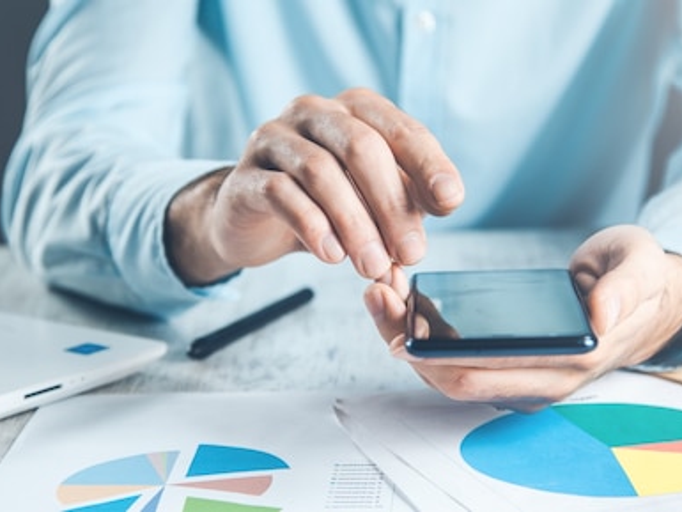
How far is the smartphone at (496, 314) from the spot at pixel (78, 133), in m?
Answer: The vector from the smartphone at (496, 314) to the spot at pixel (78, 133) has a length of 0.7m.
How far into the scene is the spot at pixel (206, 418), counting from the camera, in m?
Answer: The spot at pixel (206, 418) is at a depth of 1.4m.
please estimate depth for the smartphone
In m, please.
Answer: The smartphone appears at a camera distance of 1.3m.
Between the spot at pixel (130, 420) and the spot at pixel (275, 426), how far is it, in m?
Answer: Taking depth into account, the spot at pixel (275, 426) and the spot at pixel (130, 420) are 0.1m apart.
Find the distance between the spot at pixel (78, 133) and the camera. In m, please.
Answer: The photo places the spot at pixel (78, 133) at a depth of 1.8m.
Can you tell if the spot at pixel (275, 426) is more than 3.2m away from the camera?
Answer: no
